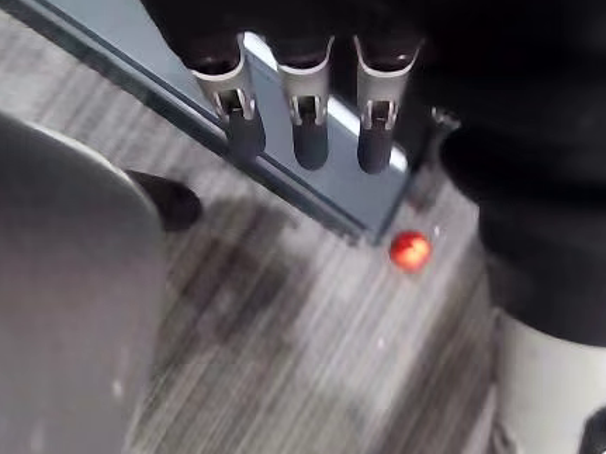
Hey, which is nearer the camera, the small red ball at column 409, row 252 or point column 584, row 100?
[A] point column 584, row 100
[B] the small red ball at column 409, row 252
[A]

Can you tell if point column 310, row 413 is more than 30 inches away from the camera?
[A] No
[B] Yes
[A]

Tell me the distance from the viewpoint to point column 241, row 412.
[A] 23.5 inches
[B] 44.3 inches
[A]

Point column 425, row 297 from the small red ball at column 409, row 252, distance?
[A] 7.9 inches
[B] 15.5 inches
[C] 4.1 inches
[C]

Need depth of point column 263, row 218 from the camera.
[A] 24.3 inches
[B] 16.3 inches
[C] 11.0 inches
[A]

